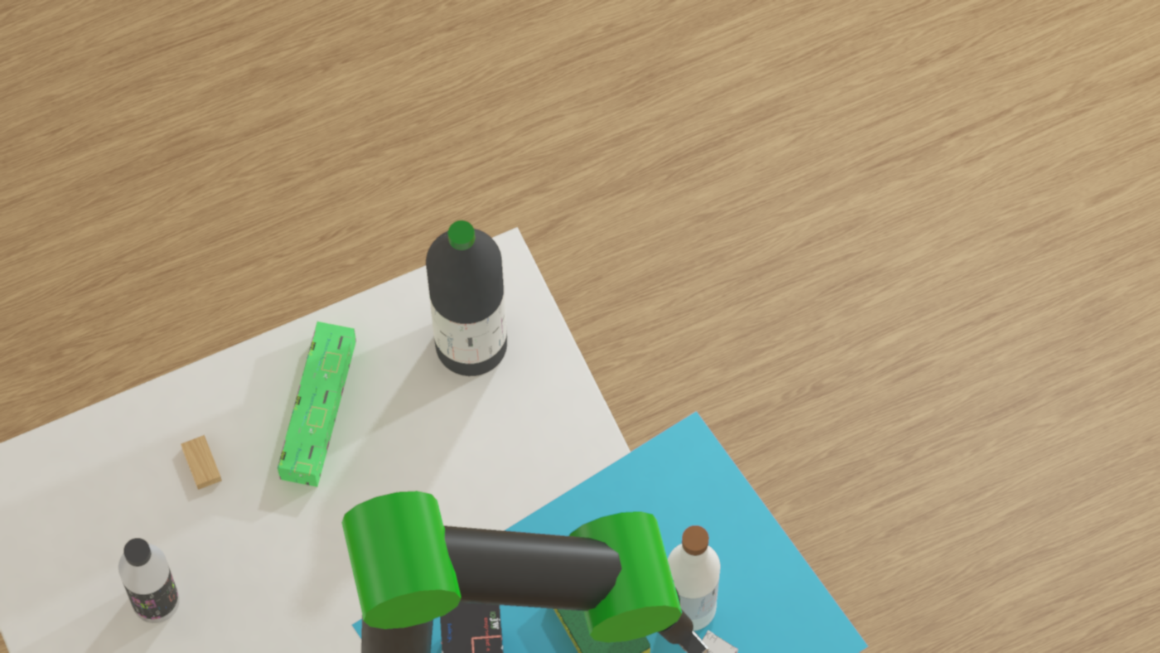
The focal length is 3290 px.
Straight-line distance, the bottle near (696, 575) to pixel (193, 379): 2 feet.
Comparing how far pixel (798, 138) and the block near (200, 461) are from the camera, the nearer is the block near (200, 461).
Between pixel (954, 314) and the bottle near (696, 575), the one more in the foreground is the bottle near (696, 575).
The distance separating the box near (316, 403) and pixel (351, 288) is roughly 3 feet.
The z-distance from the camera to the box near (316, 403) is 13 feet.
As for pixel (810, 158) and pixel (840, 641), the farther away is pixel (810, 158).
Seen from the camera, of pixel (351, 288) and pixel (193, 379) the further one is pixel (351, 288).
The z-distance from the camera to pixel (706, 180) is 16 feet.
